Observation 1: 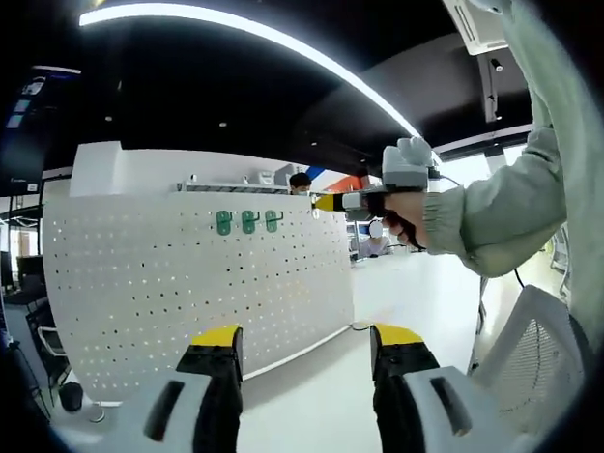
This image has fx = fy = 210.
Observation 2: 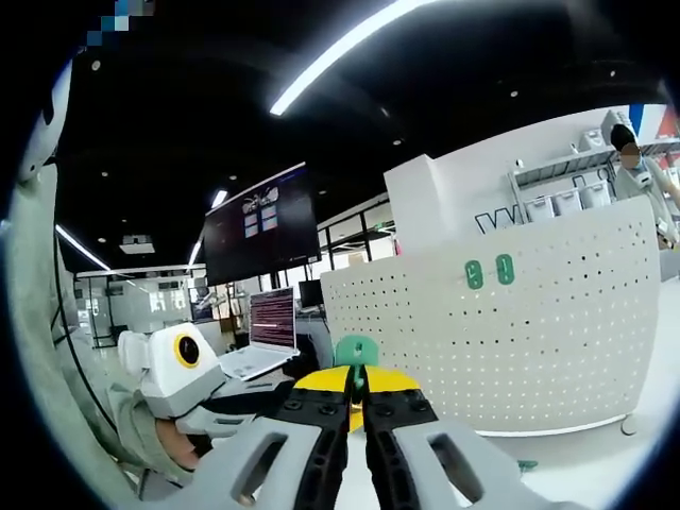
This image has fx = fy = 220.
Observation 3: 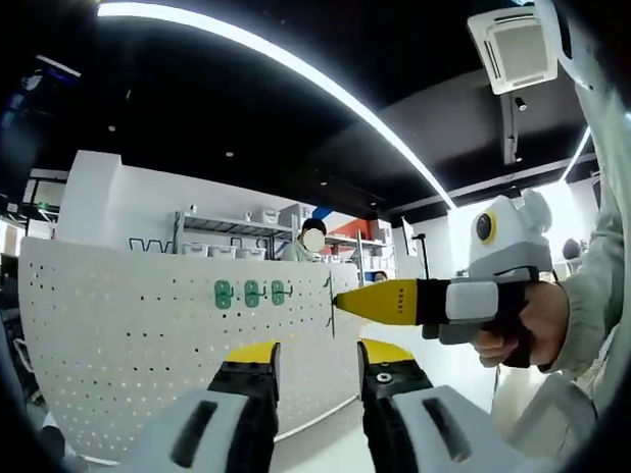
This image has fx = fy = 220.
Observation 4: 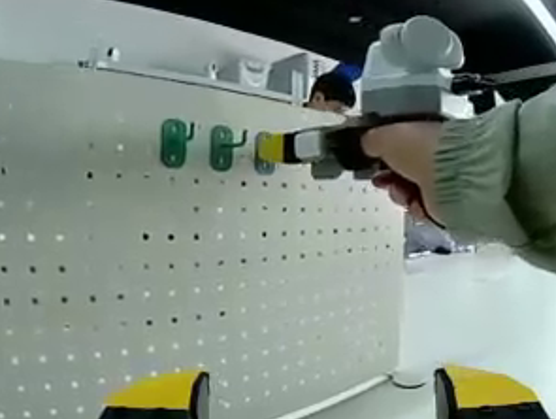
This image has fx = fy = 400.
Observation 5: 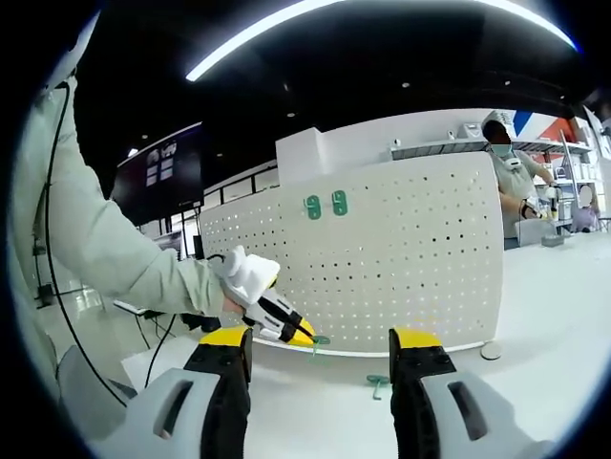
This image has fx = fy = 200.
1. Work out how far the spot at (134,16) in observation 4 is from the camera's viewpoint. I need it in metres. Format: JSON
{"value_m": 2.68}
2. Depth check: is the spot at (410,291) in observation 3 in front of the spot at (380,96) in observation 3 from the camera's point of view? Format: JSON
{"value": true}
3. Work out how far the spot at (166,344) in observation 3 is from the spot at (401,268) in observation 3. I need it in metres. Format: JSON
{"value_m": 5.31}
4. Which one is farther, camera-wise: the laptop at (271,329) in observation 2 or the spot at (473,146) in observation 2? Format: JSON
{"value": "spot at (473,146) in observation 2"}
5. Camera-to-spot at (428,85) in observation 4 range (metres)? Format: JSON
{"value_m": 0.25}
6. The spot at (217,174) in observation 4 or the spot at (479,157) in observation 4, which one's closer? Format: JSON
{"value": "spot at (479,157) in observation 4"}
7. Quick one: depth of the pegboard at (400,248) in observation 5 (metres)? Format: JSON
{"value_m": 0.32}
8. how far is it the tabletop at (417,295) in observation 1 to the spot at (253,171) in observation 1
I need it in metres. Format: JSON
{"value_m": 3.06}
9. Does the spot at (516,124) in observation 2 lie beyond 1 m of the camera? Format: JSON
{"value": true}
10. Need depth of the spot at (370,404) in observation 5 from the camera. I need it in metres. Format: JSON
{"value_m": 0.22}
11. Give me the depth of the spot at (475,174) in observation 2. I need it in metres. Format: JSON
{"value_m": 2.40}
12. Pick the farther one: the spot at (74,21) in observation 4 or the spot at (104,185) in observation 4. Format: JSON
{"value": "spot at (74,21) in observation 4"}
